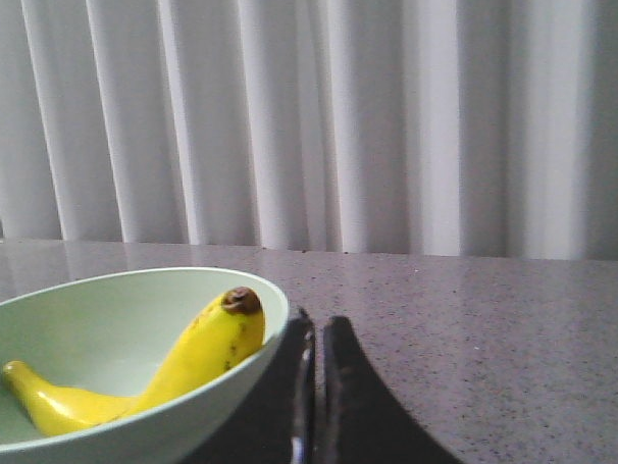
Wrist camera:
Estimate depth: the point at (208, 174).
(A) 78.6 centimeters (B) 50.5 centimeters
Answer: A
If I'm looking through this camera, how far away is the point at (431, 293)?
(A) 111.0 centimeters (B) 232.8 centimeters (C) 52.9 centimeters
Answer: C
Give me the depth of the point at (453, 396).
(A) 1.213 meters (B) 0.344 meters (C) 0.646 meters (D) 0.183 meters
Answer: B
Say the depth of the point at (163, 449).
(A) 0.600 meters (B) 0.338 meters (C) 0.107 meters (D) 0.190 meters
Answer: D
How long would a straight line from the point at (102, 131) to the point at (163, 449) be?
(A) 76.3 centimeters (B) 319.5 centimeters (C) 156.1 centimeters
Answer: A
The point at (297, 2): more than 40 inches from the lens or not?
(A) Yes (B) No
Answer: B
